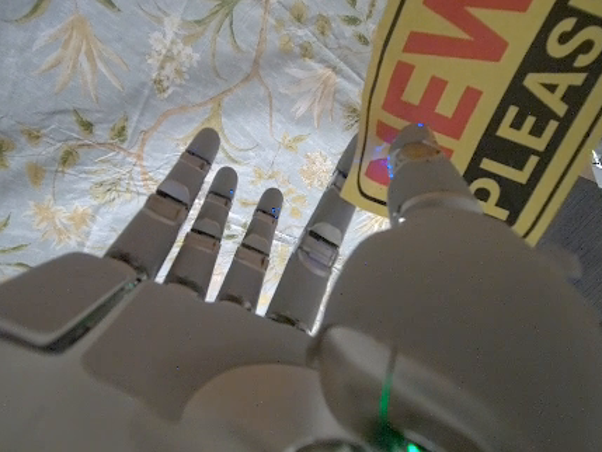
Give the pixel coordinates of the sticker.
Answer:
(528,68)

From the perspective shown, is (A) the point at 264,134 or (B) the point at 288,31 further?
(A) the point at 264,134

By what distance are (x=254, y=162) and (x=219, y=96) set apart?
0.426ft

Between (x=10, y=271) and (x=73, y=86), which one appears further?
(x=10, y=271)

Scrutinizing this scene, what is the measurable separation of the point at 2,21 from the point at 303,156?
481 millimetres

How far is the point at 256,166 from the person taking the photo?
23.26 inches

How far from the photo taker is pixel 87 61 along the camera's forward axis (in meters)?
0.40

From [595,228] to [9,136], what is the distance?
2.30 metres

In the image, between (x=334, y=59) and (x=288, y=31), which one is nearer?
(x=288, y=31)

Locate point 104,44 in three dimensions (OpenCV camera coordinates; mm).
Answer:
(-272, -233, 399)

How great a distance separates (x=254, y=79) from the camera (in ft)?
1.67

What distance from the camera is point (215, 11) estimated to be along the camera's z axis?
44.5 cm

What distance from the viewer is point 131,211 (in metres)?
0.52

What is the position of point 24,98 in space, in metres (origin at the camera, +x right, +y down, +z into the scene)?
(-0.385, -0.165, 0.383)

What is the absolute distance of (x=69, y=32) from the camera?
374 millimetres

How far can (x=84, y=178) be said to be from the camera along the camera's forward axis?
458 millimetres

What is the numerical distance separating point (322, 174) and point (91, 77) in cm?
43.8

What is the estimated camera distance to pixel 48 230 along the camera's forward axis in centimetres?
47.4
